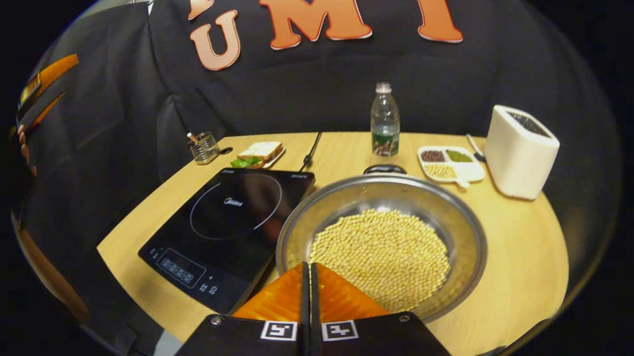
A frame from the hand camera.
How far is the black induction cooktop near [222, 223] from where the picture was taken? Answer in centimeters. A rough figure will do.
The range from the camera to the black induction cooktop near [222, 223] is 31cm.

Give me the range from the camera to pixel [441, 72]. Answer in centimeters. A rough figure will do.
Pixel [441, 72] lies at roughly 53cm from the camera.

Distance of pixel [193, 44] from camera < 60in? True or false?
True.

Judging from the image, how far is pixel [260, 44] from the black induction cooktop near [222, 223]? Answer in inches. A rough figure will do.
Measured in 3D, the distance from pixel [260, 44] to the black induction cooktop near [222, 223] is 27in.

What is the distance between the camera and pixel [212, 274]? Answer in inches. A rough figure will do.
Along the camera's viewing axis, pixel [212, 274] is 9in out.

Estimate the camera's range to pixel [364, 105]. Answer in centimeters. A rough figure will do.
Seen from the camera, pixel [364, 105] lies at a depth of 69cm.

